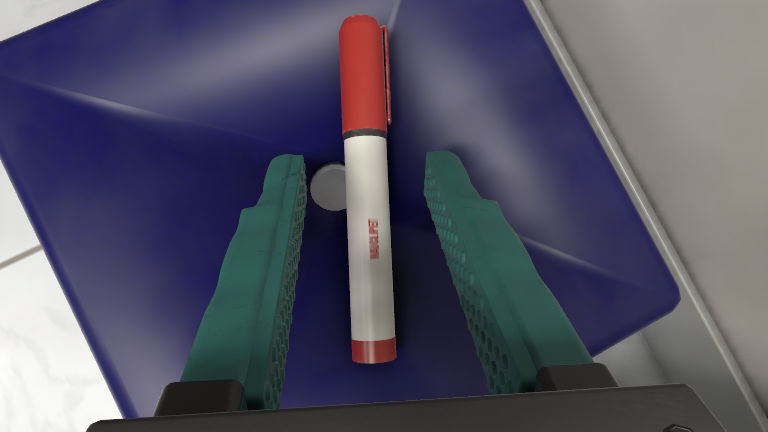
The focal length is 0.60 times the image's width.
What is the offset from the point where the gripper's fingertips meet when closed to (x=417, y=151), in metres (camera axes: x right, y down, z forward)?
(0.021, -0.013, 0.032)

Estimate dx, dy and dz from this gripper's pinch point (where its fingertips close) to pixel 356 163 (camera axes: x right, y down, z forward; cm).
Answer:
(-0.4, -0.5, 1.3)

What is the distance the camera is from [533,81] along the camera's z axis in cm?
20.7

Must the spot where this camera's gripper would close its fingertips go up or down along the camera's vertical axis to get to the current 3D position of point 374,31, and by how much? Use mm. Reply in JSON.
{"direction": "up", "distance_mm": 58}

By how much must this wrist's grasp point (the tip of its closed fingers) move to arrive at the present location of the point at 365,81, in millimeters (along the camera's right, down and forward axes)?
(-1, -37, 15)

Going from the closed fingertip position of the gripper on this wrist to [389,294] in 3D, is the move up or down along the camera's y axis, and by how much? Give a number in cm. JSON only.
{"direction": "down", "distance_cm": 4.5}

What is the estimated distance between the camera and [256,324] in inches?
3.51

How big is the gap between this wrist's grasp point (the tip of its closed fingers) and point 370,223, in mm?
20

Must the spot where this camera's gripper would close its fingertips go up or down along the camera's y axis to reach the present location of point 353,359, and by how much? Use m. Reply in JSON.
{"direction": "down", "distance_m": 0.070}

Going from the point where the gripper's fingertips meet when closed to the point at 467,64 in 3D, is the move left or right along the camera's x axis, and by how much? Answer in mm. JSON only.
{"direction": "right", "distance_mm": 43}

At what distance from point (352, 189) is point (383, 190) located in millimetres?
12

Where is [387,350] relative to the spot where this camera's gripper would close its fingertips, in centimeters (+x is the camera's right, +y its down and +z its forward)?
(0.8, 6.5, 0.8)

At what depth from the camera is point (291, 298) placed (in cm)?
11.2

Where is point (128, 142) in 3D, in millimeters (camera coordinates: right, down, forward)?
(-104, -30, 190)

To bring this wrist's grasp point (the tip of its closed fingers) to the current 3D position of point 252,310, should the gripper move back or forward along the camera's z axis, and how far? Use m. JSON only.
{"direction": "back", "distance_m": 0.076}

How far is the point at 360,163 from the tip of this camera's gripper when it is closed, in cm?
1.4

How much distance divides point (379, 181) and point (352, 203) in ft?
0.044

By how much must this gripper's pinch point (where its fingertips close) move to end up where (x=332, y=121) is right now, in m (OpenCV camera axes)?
(-0.015, -0.025, 0.030)

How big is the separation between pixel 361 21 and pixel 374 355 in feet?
0.422

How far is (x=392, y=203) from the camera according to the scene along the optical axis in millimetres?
197
